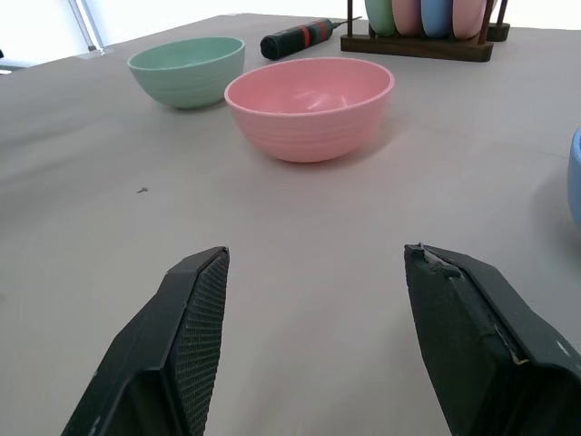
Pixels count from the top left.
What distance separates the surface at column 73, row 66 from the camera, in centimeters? Approximately 62.8 cm
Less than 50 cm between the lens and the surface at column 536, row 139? Yes
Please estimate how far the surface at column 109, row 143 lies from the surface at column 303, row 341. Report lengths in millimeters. Approximately 304 mm
